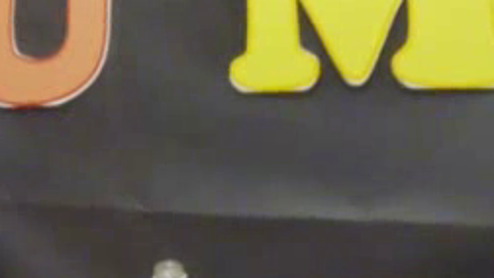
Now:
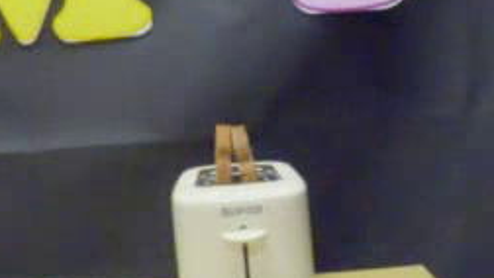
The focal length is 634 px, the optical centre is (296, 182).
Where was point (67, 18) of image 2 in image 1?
[410, 57]
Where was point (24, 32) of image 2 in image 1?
[352, 69]
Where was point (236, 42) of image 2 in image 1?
out of view
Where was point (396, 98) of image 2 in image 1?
out of view
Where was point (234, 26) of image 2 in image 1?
out of view
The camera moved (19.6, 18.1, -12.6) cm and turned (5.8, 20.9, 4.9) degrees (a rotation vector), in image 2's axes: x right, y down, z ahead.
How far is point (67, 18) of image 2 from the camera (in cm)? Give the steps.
Same point in image 1: (410, 57)
Lens distortion: too large to triangulate
Estimated depth ~ 85.0 cm
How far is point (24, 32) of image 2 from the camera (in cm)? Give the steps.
Same point in image 1: (352, 69)
Lens distortion: too large to triangulate
Estimated depth ~ 84.3 cm
